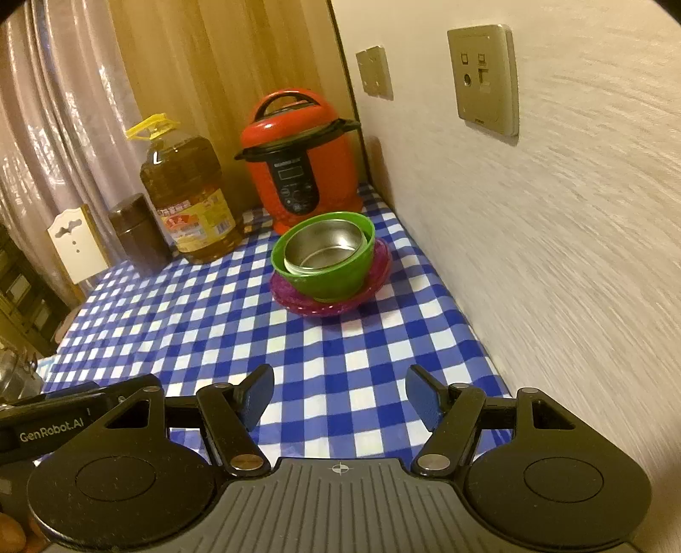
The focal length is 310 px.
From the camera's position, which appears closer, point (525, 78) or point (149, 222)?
point (525, 78)

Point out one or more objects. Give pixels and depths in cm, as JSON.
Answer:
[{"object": "green bowl", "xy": [332, 277], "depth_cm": 39.7}, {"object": "steel bowl", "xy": [326, 251], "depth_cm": 48.4}, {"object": "big oil bottle", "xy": [187, 192], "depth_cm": 57.0}, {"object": "red pressure cooker", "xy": [300, 162], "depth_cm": 52.8}, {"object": "blue checked tablecloth", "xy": [213, 319], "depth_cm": 52.3}, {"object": "magenta plate", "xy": [294, 298], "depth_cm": 45.4}]

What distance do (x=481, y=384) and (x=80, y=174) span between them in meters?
2.022

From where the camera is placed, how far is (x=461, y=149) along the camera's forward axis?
0.280m

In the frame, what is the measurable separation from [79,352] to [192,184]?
1.521 feet

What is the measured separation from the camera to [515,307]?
0.871 ft

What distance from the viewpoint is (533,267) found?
0.220 metres

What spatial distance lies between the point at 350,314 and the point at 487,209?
24.9cm

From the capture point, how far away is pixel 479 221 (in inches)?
11.64

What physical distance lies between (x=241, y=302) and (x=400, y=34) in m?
0.483

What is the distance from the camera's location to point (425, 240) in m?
0.502

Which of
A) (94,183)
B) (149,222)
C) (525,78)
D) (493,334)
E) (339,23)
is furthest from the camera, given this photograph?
(94,183)

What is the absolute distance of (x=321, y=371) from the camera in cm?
38.9

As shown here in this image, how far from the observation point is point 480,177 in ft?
0.862

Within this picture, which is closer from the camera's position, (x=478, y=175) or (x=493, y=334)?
(x=478, y=175)

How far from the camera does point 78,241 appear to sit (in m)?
1.258

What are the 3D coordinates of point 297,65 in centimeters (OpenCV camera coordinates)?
(-9.6, -53.1, 59.7)

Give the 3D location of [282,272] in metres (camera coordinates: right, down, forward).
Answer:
(-0.073, -0.028, 0.409)
